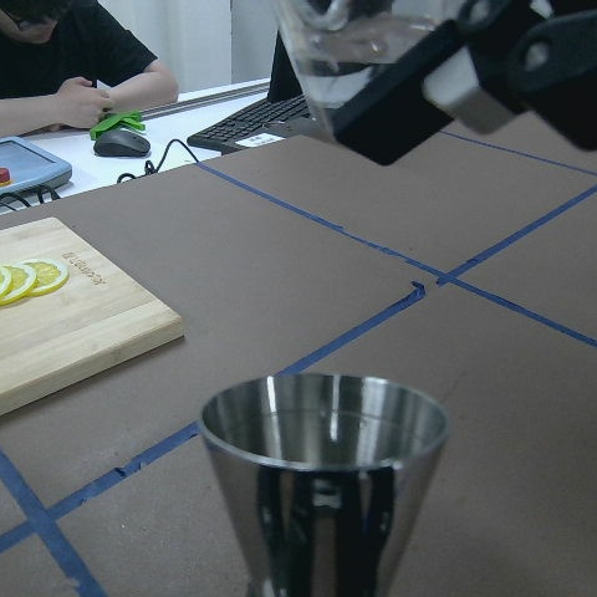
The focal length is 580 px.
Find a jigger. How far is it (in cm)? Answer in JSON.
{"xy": [326, 498], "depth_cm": 9.3}
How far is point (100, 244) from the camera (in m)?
0.582
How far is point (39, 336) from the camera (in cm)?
42.0
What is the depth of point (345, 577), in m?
0.104
